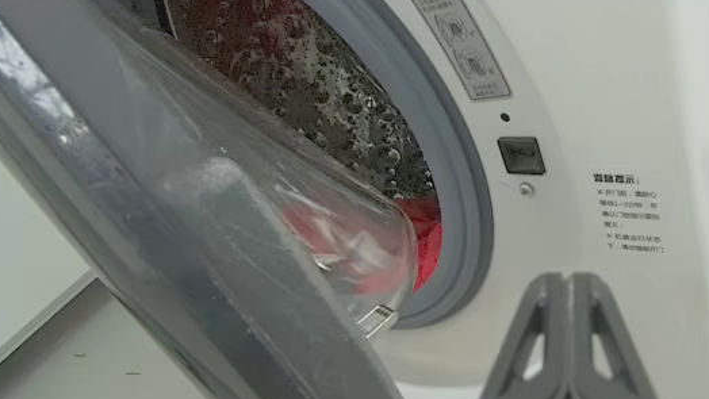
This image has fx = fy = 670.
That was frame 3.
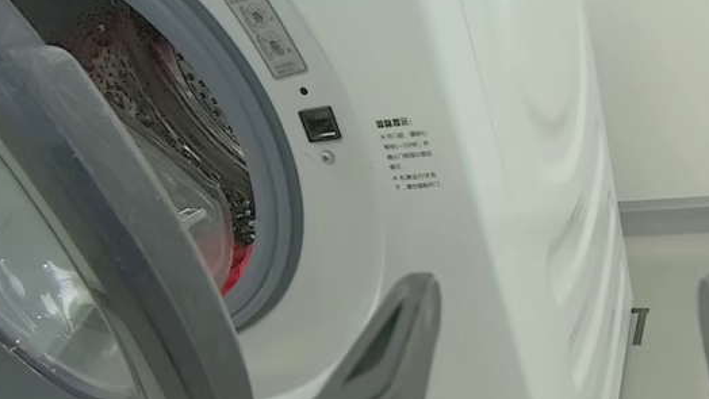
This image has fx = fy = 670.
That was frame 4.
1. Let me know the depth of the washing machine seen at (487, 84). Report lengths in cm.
I'd estimate 42.1 cm.
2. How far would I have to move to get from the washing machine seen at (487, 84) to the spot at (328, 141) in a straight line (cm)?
About 10.4 cm apart.
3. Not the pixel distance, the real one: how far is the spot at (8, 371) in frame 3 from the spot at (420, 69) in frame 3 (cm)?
The distance is about 125.2 cm.
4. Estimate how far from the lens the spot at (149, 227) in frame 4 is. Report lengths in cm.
Roughly 29.8 cm from the viewpoint.
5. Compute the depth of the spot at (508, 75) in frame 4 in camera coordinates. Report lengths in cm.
Depth: 45.7 cm.
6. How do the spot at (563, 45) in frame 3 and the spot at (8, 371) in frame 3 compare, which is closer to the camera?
The spot at (563, 45) in frame 3, by the look of it.
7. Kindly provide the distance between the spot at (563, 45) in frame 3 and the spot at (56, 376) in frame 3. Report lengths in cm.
I get 119.5 cm.
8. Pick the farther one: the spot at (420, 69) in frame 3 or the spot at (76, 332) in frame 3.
The spot at (76, 332) in frame 3, by depth.
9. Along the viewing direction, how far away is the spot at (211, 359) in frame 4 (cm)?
Somewhere near 32.4 cm.
